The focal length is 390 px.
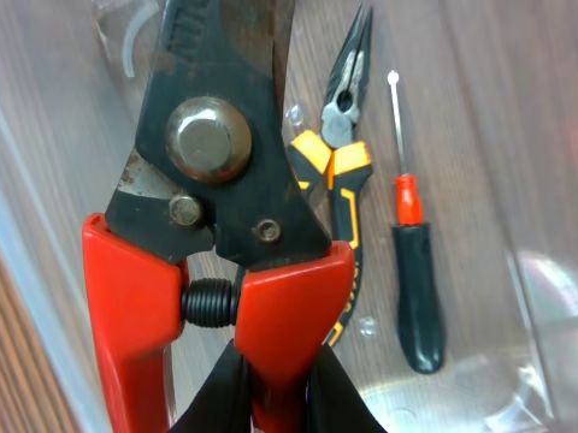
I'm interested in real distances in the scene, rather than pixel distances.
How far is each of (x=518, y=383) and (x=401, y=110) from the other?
16.0 centimetres

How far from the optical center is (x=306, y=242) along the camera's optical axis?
78 millimetres

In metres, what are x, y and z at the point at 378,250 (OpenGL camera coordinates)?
(0.047, -0.018, -0.204)

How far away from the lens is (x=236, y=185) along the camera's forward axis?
0.074 meters

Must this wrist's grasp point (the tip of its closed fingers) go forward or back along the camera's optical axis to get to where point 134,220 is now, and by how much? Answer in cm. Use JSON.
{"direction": "back", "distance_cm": 1.8}

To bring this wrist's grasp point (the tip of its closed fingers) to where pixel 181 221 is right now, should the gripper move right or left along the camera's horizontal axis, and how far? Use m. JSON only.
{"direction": "left", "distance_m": 0.019}

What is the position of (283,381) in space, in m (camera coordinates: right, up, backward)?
(-0.001, -0.035, -0.083)

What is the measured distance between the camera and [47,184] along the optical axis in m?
0.209

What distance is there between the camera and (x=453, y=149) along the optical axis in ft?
0.636

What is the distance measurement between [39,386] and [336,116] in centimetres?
23.4

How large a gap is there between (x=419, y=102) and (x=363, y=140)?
3.2 cm

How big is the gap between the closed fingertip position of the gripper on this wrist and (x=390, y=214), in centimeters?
12.4

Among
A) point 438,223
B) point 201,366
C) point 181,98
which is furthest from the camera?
point 201,366

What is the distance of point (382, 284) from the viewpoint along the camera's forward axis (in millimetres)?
207

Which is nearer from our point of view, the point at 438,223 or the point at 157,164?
the point at 157,164

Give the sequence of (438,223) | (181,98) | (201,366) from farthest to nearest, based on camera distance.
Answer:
(201,366) > (438,223) > (181,98)

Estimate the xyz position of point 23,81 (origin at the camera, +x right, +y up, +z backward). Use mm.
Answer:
(-139, 71, -200)

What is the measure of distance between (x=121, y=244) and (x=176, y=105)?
30mm

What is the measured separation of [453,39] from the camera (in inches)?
7.29

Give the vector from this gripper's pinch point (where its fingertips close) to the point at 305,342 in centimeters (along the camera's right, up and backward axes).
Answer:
(0.6, 0.9, 1.5)

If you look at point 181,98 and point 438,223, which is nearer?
point 181,98

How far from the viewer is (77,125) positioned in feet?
0.664

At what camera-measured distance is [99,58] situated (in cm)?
19.6

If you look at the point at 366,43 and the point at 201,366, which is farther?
the point at 201,366

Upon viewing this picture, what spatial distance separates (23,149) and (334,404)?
0.717 feet

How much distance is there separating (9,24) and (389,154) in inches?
8.10

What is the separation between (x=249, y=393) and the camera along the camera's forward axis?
0.255 ft
